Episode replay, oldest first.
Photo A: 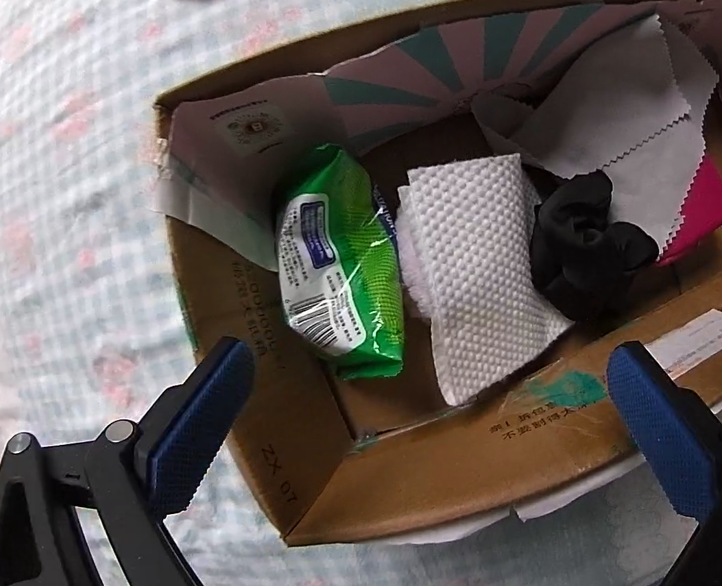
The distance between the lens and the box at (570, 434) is 5.4 inches.
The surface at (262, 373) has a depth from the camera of 6.5 inches.
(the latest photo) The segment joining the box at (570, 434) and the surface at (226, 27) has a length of 11.5 inches.
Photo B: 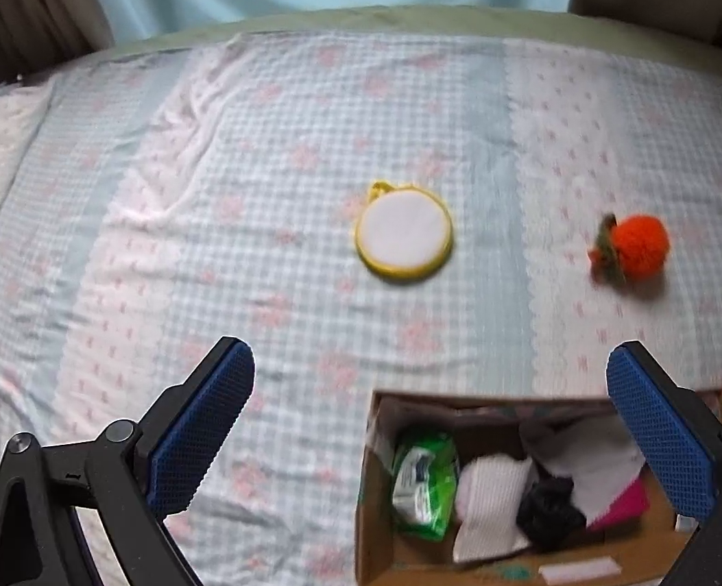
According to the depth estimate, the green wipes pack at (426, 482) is 13.3 inches from the camera.
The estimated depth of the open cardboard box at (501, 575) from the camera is 11.3 inches.
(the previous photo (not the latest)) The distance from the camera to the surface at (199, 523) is 9.7 inches.
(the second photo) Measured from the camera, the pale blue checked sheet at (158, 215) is 21.3 inches away.
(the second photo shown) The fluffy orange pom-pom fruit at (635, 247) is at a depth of 14.8 inches.
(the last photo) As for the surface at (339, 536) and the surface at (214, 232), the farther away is the surface at (214, 232).
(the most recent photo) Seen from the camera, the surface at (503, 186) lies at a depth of 19.0 inches.
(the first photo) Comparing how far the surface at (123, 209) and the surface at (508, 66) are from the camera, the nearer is the surface at (508, 66).
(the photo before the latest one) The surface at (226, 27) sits 9.0 inches from the camera.
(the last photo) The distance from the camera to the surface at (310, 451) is 16.0 inches.
